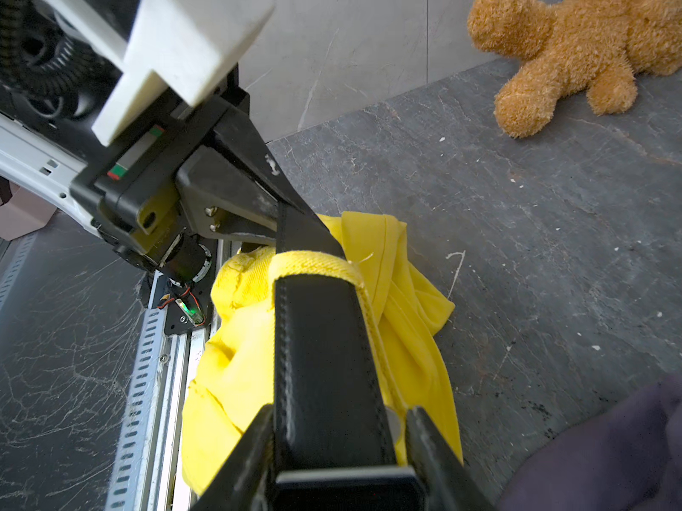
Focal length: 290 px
- Which is closer: the spot at pixel [106, 138], the spot at pixel [42, 493]?
- The spot at pixel [106, 138] is nearer the lens.
- What's the 3D distance the spot at pixel [357, 131] to the spot at pixel [42, 493]? Measure in centimetres. No need to be exact.
- Around 66 cm.
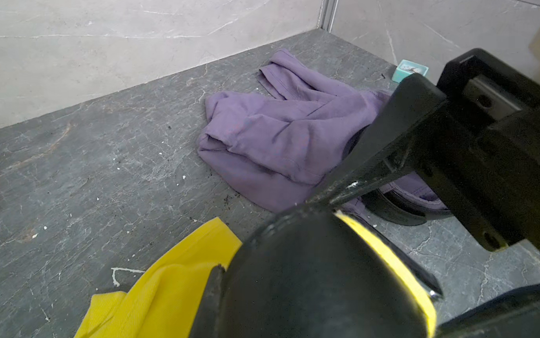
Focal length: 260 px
- Which is closer: the spot at pixel [75, 144], the spot at pixel [470, 179]?
- The spot at pixel [470, 179] is nearer the lens.
- What's the 3D distance the spot at pixel [491, 72] to the spot at pixel [470, 179]? Measure in centimetres. No need to be exact.
- Around 5 cm.
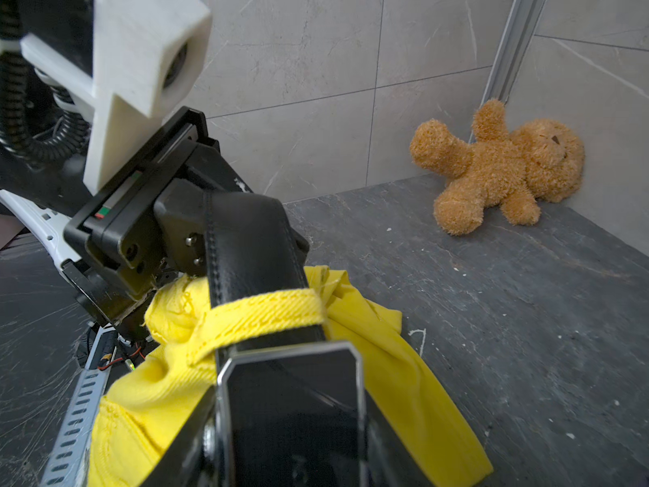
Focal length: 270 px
- Which is closer: the spot at pixel [499, 76], the spot at pixel [31, 317]?
- The spot at pixel [31, 317] is nearer the lens.
- What's the 3D distance the spot at pixel [517, 352] to the spot at pixel [267, 63]? Measure in centimetres. No need to be exact.
- Around 58 cm.
